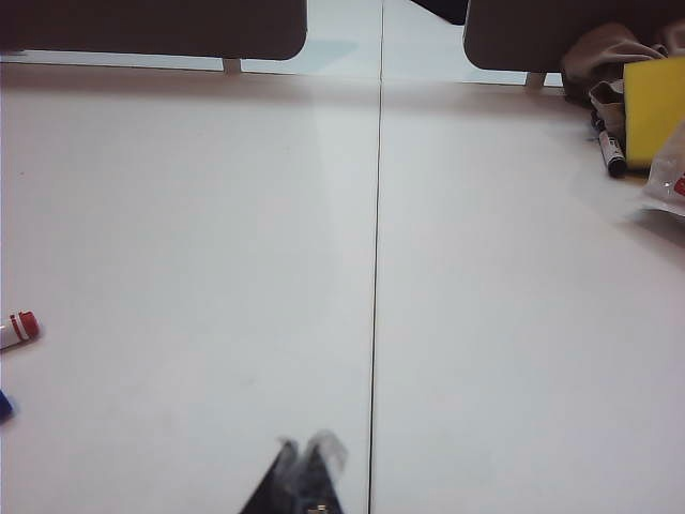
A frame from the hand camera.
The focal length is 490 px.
Input: By how much, and which way, is the blue marker @ [5, 405] off to the side of the gripper, in cm? Round it. Reply in plain English.
Output: For the fingers to line up with the blue marker @ [5, 405], the hand should shift 15 cm left.
Input: What is the remaining forward travel for the fingers to reach the blue marker @ [5, 405], in cm? Round it. Reply in plain English.
Output: The along-axis distance from the fingertips to the blue marker @ [5, 405] works out to 9 cm.
